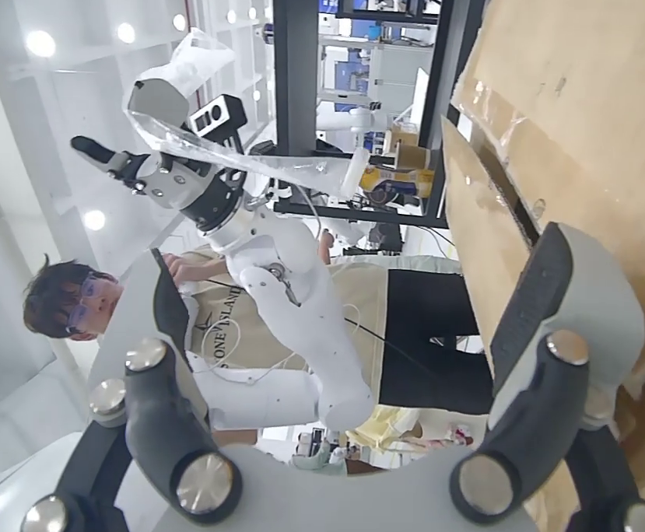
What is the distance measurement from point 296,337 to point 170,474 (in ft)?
1.525

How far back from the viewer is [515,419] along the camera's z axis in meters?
0.069

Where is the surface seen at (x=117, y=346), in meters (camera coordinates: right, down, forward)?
(-0.046, 0.018, 0.092)

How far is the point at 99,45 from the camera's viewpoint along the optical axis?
11.604 feet

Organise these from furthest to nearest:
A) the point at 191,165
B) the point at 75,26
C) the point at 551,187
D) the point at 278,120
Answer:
the point at 75,26, the point at 278,120, the point at 191,165, the point at 551,187

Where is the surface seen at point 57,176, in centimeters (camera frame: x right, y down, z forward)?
(-237.4, -78.2, 346.3)

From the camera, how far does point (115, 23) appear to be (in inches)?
142.22

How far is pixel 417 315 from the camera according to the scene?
2.673ft

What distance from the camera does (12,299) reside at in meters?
3.588

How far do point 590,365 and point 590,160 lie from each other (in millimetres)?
88

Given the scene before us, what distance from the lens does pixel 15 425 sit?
344.9 cm

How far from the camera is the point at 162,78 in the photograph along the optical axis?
0.333 metres

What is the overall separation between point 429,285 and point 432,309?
5.5 centimetres

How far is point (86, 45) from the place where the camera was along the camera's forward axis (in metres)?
3.416

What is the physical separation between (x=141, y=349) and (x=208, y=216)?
0.347 meters

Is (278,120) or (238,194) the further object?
(278,120)

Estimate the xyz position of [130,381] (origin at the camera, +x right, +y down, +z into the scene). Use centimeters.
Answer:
(-3.8, 2.3, 8.2)

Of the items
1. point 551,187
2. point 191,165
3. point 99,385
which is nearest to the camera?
point 99,385

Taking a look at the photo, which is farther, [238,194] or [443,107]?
[443,107]

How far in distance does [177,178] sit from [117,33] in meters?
4.438

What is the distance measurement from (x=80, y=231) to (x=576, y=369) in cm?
440.2

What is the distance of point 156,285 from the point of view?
103 mm

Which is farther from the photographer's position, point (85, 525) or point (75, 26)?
point (75, 26)
